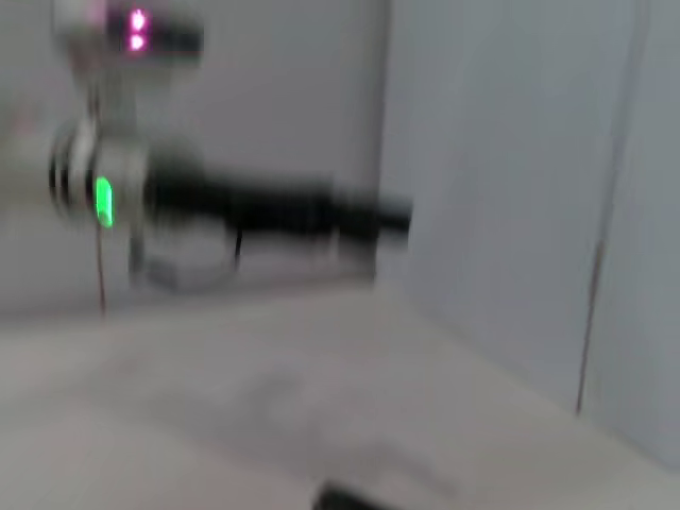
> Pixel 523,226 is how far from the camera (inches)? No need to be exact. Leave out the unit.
25
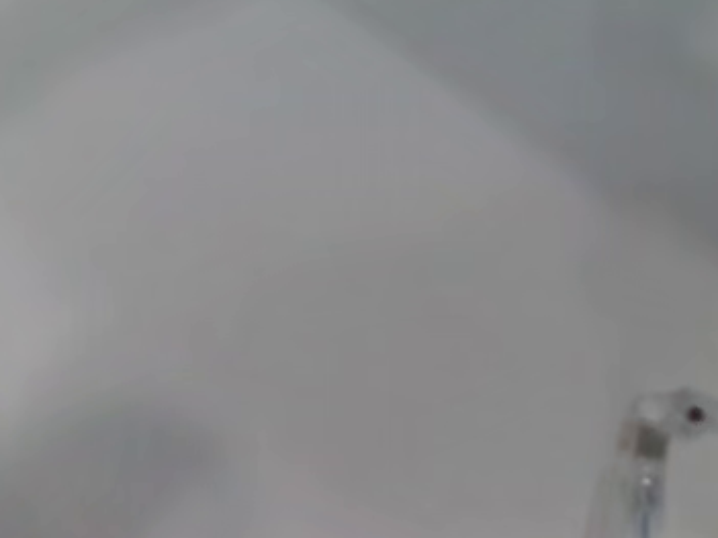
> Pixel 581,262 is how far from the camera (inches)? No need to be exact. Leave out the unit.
17
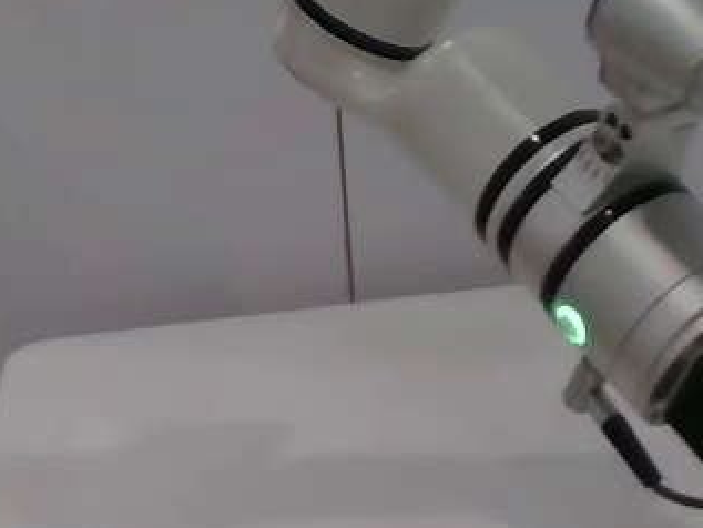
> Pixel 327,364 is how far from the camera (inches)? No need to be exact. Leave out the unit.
31
